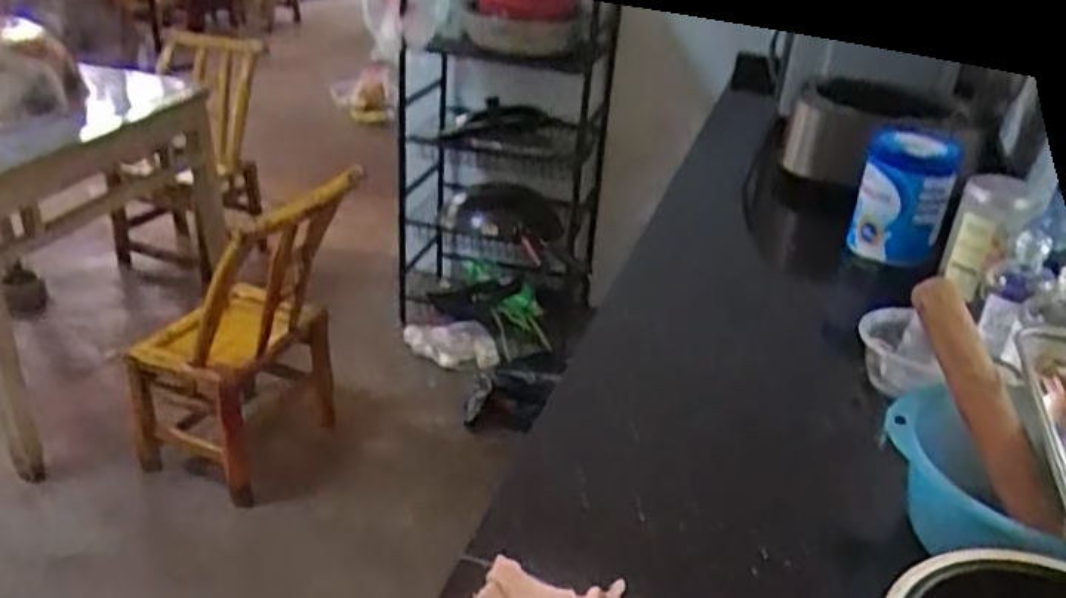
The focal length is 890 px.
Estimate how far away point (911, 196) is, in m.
1.25
